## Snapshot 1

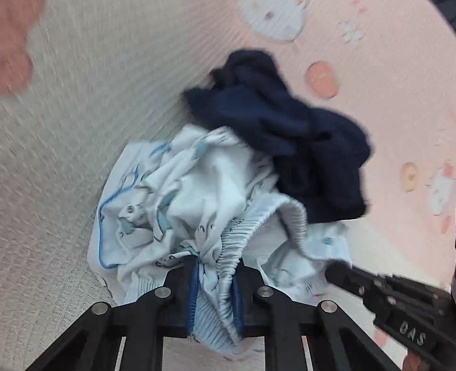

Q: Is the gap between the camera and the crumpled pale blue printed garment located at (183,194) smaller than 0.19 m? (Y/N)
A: Y
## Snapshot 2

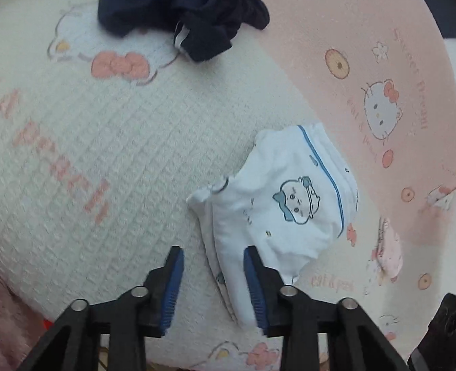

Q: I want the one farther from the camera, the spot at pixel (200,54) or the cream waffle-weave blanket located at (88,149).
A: the spot at pixel (200,54)
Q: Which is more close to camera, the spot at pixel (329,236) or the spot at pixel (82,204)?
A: the spot at pixel (82,204)
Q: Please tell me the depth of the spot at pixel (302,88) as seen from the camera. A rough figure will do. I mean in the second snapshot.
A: roughly 0.28 m
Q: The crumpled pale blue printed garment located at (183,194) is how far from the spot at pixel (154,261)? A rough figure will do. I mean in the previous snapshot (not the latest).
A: roughly 0.04 m
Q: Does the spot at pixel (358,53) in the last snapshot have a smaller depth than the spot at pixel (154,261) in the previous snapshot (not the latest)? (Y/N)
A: N
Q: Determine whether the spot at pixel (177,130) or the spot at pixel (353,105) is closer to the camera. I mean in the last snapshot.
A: the spot at pixel (177,130)
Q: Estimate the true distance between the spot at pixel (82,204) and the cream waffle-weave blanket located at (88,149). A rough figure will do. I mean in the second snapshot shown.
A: roughly 0.04 m
